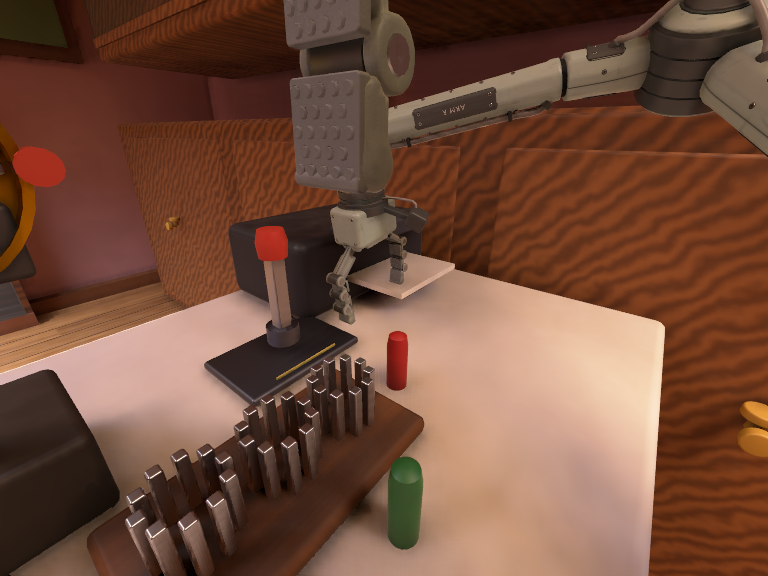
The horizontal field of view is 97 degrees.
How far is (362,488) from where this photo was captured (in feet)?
0.947

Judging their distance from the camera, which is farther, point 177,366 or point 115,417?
point 177,366

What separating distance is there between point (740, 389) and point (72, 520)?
927mm

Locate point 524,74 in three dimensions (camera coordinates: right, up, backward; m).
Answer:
(0.141, 0.215, -0.342)

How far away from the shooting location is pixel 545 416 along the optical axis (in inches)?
15.23

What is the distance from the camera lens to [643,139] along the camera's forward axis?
0.574 metres

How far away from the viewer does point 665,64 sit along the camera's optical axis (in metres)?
0.293

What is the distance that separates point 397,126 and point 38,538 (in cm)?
47.5

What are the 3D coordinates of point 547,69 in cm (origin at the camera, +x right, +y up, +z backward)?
(16.1, 21.5, -33.5)

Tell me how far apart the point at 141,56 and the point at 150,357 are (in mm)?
1961

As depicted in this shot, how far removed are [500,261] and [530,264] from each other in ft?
0.221

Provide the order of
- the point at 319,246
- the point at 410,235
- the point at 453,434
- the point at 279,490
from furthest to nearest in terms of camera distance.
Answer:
the point at 410,235 → the point at 319,246 → the point at 453,434 → the point at 279,490

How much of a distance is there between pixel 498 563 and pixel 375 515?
0.324ft

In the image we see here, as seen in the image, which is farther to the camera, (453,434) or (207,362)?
(207,362)

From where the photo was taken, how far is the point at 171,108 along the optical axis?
8.268 feet

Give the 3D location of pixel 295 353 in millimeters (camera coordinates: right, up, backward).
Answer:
(-123, -91, -474)

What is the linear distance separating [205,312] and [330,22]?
0.627m

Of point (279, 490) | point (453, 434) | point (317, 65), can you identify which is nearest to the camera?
point (317, 65)

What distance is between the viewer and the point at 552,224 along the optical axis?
70.0 cm

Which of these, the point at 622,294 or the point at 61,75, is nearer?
the point at 622,294

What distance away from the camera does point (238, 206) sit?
144.6cm

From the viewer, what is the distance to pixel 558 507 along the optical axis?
0.958 feet

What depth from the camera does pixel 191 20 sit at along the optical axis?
1241 mm
